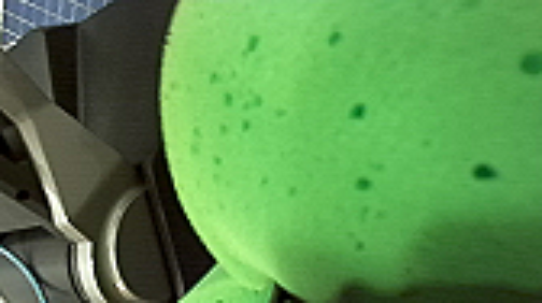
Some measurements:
In terms of distance from the camera, does point column 20, row 236 exceed point column 88, row 98? (yes/no)
Answer: no
between point column 98, row 78 and point column 33, row 104 which is further from camera
Answer: point column 98, row 78
Which is further into the scene, point column 140, row 37 or point column 188, row 259?
Answer: point column 140, row 37
How far does point column 146, row 278 lie from the point of view of this shot, in centimeters?
Answer: 23.2 cm
How far do you reckon point column 146, row 278 is from point column 88, row 98, in centimeters?
Answer: 27.1 cm
Estimate how far point column 188, row 259 lies from point column 98, row 78 in the physical scene. Answer in centimeters.
Answer: 27.8 cm
